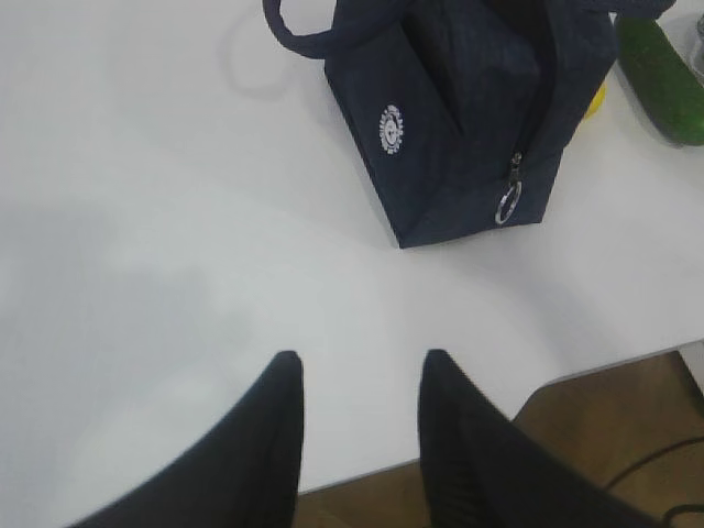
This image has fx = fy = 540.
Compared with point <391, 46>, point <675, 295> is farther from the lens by 6.1 cm.
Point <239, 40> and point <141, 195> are 19.3 cm apart.
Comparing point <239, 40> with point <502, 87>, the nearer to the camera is point <502, 87>.
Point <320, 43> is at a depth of 33.9 cm.
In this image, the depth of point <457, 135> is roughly 32.6 cm.
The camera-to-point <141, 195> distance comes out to 44.0 cm.
